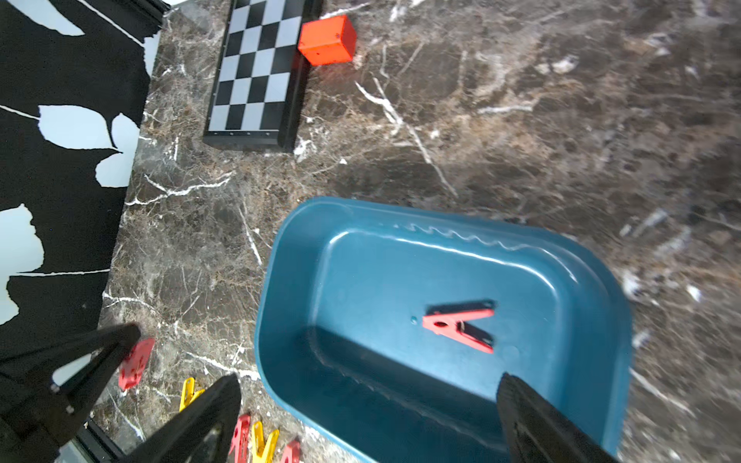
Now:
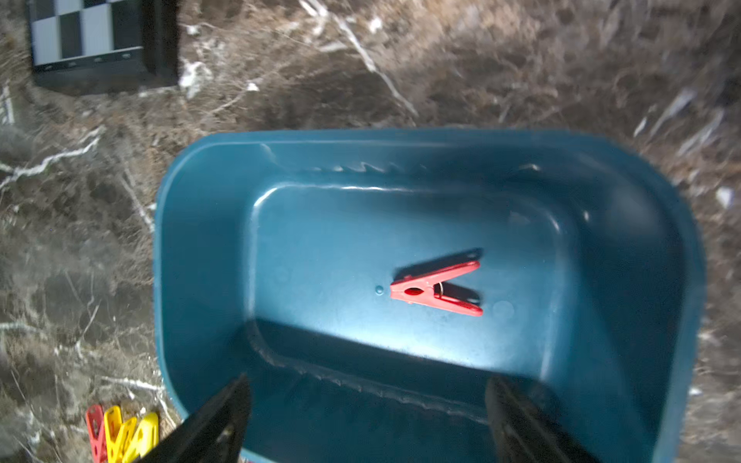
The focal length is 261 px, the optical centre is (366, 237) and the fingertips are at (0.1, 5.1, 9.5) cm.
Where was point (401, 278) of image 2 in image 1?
[432, 313]
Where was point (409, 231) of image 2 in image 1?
[441, 278]
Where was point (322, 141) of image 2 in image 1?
[388, 211]
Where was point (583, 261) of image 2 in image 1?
[573, 323]
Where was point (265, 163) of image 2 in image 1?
[346, 216]
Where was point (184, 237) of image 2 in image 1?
[286, 258]
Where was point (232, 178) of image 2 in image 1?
[323, 224]
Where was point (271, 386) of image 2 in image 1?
[320, 380]
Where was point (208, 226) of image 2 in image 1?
[300, 252]
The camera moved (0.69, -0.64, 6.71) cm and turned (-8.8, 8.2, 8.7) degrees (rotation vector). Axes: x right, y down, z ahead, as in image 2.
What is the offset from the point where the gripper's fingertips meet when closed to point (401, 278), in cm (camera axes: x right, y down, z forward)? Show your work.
Match in image 1: (432, 313)
Lens distortion: small, but non-square pixels can throw off triangulation
Estimated depth ≈ 17.6 cm
Right of the camera ≈ 2.4 cm
Down from the camera ≈ 2.6 cm
From the fingertips = (right, down, depth) - fingertips = (2.4, 2.6, 17.6) - (0.1, 5.1, 9.5) = (2.3, -2.5, 8.1) cm
Between the fingers? no
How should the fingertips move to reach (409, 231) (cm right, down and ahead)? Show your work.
Match in image 1: (441, 278)
Lens distortion: small
Without the rotation = (441, 278) rotated by (8.8, -8.2, -8.7) degrees = (404, 228)
Parallax in x = 404 - 409 = -5 px, too small to triangulate
Estimated depth ≈ 17.2 cm
Right of the camera = (x - centre x) × depth / focal length = (409 - 366) × 17.2 / 261 = 2.8 cm
Down from the camera = (y - centre y) × depth / focal length = (231 - 237) × 17.2 / 261 = -0.4 cm
From the fingertips = (right, down, depth) - fingertips = (2.8, -0.4, 17.2) - (0.1, 5.1, 9.5) = (2.7, -5.5, 7.7) cm
Between the fingers? no
